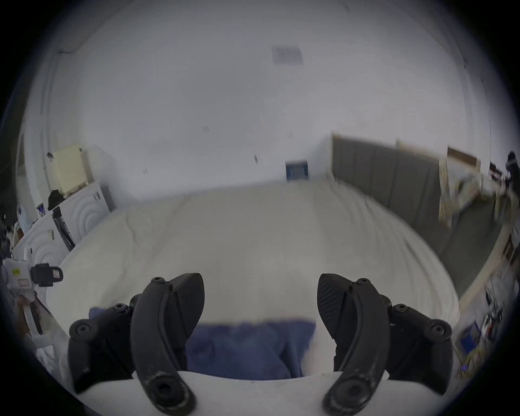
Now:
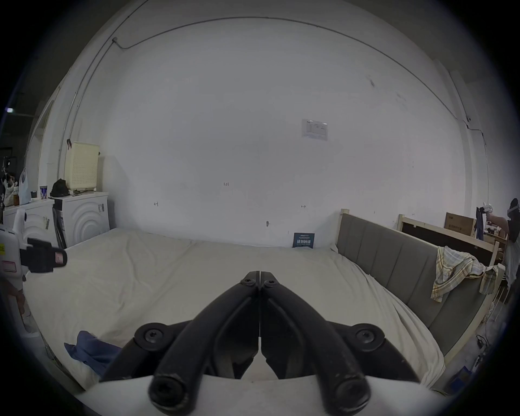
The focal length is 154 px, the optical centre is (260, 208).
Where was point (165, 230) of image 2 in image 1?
[160, 193]
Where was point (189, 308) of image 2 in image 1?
[183, 253]
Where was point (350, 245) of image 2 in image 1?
[344, 166]
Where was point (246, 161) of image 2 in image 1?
[220, 101]
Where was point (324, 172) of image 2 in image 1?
[306, 96]
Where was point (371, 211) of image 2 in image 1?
[366, 134]
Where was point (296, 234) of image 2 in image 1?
[287, 164]
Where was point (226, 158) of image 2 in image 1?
[199, 104]
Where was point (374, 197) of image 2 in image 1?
[366, 119]
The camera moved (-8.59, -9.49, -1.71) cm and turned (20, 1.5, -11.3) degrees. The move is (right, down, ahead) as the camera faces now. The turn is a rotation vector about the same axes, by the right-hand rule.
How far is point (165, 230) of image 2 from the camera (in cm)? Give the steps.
Same point in image 1: (160, 193)
Lens distortion: too large to triangulate
Depth by eye ≈ 118.5 cm
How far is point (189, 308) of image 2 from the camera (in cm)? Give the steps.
Same point in image 1: (183, 253)
Lens distortion: too large to triangulate
Depth by eye ≈ 44.8 cm
